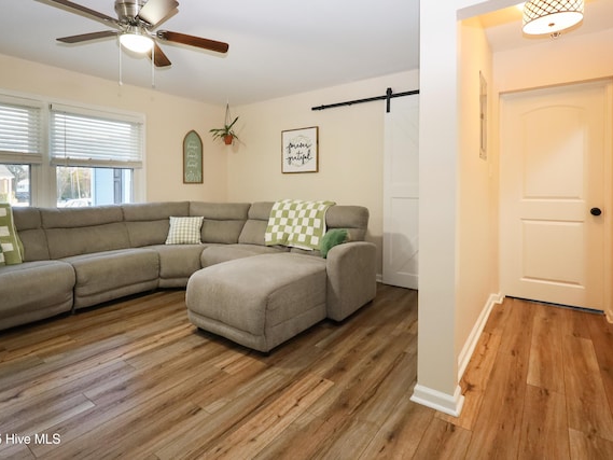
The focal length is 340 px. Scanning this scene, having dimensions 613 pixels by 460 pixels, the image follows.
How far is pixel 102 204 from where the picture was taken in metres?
4.02

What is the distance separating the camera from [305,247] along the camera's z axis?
3363 millimetres

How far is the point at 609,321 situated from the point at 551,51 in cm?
222

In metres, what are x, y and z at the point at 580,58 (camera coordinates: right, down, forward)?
(2.16, -1.35, 2.66)

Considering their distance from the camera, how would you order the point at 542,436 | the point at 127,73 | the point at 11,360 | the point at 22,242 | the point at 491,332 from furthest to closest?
the point at 127,73 > the point at 22,242 > the point at 491,332 > the point at 11,360 > the point at 542,436

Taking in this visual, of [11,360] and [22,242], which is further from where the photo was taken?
[22,242]

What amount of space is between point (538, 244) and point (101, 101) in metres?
4.74

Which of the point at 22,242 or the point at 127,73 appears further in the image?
the point at 127,73

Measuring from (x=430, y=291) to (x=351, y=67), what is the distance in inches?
105

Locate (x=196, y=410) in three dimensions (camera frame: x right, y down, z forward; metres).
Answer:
(-0.53, 0.87, 1.61)

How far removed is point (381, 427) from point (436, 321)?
54 centimetres

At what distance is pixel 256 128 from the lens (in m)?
4.82

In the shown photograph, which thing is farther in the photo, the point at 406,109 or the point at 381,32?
the point at 406,109

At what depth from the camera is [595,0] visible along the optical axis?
85.2 inches

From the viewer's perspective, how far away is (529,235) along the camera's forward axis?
309 centimetres

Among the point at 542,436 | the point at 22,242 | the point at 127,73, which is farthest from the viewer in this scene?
the point at 127,73

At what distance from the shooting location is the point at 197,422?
153 cm

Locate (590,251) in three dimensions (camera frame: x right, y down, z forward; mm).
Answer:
(2398, 181, 2833)

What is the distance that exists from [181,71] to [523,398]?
3.94 m

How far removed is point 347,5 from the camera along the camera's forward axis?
2.29 metres

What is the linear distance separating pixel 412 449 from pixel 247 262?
67.0 inches

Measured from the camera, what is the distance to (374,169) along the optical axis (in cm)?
383

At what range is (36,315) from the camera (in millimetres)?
2565
